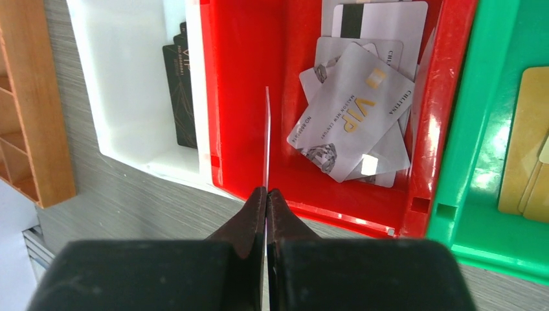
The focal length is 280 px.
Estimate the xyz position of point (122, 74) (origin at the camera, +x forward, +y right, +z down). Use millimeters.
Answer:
(224, -120, -68)

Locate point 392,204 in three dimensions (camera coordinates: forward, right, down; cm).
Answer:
(18.3, 7.9, 3.0)

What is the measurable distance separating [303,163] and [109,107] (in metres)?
0.160

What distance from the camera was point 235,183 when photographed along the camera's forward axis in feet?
0.591

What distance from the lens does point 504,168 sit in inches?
6.44

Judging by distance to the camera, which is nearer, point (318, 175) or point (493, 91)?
point (493, 91)

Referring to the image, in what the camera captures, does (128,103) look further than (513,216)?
Yes

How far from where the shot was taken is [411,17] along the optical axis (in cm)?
16.1

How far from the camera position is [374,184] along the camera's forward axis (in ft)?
0.662

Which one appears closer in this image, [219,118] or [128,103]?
[219,118]

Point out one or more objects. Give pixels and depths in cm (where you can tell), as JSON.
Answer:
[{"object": "white bin", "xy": [110, 97], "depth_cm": 22.0}, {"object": "black card", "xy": [181, 97], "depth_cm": 26.1}, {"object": "green bin", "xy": [482, 161]}, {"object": "red bin", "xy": [226, 97], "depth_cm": 15.8}]

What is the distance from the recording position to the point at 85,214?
18.03 inches

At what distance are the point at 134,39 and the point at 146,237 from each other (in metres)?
0.268

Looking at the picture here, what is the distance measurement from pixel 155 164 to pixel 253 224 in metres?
0.198

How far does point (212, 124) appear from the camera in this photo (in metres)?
0.161

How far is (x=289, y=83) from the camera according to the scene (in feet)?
0.687

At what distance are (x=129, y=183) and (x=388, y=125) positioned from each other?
324mm

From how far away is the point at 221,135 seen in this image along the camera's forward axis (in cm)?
16.1
